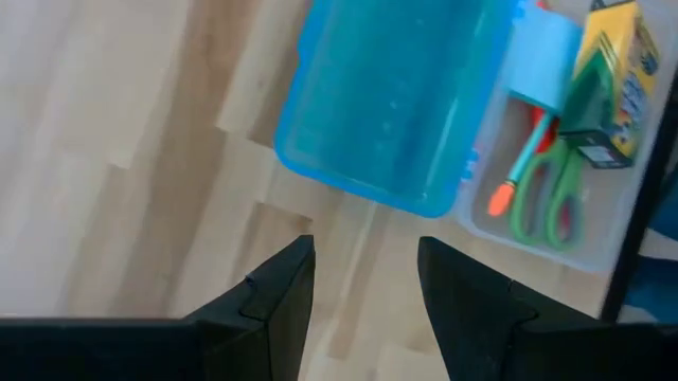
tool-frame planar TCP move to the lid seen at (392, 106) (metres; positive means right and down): [0.03, -0.03]
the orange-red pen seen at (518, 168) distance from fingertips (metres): 0.23
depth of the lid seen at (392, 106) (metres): 0.27
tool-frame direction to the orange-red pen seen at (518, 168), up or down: down
